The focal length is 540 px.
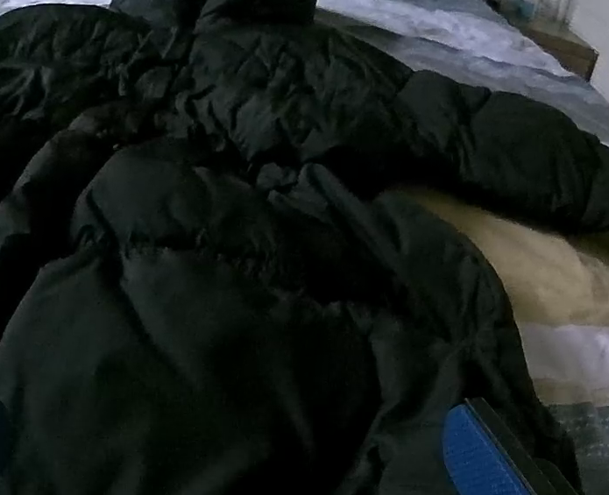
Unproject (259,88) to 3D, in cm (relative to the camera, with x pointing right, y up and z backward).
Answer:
(-4.0, 15.2, -49.8)

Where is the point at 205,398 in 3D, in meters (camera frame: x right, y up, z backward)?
(-0.035, -0.056, -0.190)

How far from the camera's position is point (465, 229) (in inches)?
16.98

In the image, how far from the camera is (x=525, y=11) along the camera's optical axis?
179.7cm

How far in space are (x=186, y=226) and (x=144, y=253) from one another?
0.033m

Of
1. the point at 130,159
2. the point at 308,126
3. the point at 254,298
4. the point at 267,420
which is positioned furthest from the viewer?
the point at 308,126

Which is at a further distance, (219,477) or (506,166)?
(506,166)

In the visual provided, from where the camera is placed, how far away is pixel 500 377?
257mm

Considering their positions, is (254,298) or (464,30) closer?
(254,298)

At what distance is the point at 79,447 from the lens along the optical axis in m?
0.162

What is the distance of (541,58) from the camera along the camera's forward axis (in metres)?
0.967

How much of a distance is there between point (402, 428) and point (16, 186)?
0.798 feet

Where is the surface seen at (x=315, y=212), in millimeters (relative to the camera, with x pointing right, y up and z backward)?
(7, 22, -347)

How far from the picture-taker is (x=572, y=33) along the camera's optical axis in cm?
182.7

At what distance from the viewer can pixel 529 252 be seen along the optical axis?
0.429 m

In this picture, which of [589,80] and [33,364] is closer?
[33,364]

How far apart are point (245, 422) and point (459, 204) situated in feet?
1.081

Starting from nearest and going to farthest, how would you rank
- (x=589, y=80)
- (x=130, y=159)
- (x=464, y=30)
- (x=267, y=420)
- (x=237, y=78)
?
(x=267, y=420) < (x=130, y=159) < (x=237, y=78) < (x=464, y=30) < (x=589, y=80)

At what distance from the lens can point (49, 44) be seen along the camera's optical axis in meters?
0.529

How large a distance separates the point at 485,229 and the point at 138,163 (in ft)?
0.936

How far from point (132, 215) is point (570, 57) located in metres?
1.928

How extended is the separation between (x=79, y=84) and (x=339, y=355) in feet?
1.102

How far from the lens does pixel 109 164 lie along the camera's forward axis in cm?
31.9
